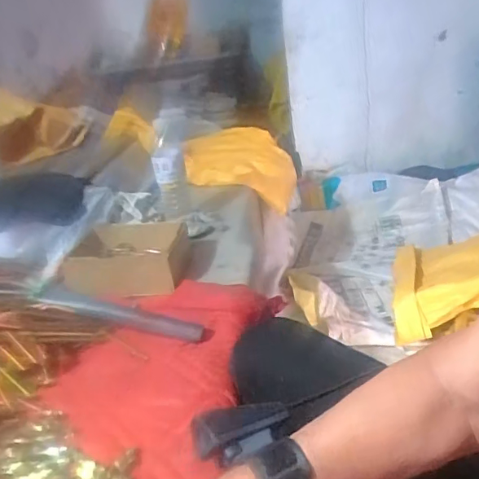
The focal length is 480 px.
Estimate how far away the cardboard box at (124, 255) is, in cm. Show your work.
Opposite edges: (60, 266), (189, 261)
Actual span ~ 22.0 cm
Span in pixels = sqrt((189 - 60)**2 + (266 - 261)**2) = 129 px
Depth = focal length * actual span / span in pixels = 480 * 22.0 / 129 = 81.9 cm
